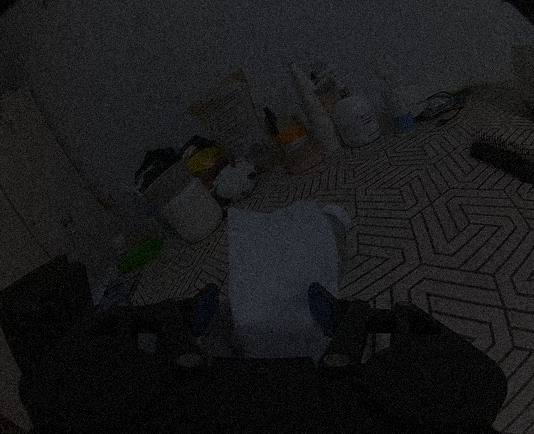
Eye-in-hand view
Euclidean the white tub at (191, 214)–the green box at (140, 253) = 0.213 metres
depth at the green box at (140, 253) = 0.525 metres
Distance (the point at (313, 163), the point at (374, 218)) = 0.213 metres
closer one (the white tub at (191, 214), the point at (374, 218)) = The point at (374, 218)
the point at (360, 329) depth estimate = 0.071 metres
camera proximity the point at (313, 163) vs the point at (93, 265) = The point at (313, 163)
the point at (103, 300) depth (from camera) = 0.484 metres
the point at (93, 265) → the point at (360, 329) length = 0.603 metres
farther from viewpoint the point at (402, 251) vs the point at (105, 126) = The point at (105, 126)
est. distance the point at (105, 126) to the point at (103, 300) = 0.652 metres
